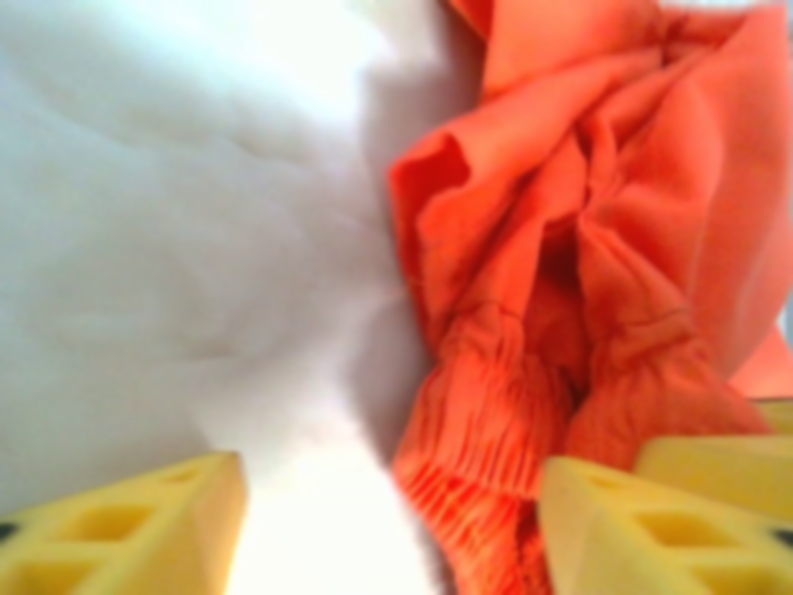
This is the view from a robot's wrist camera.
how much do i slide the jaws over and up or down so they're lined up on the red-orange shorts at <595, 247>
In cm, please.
5.2 cm right and 2.9 cm up.
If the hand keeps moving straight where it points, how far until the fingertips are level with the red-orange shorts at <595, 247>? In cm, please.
Approximately 5.1 cm.
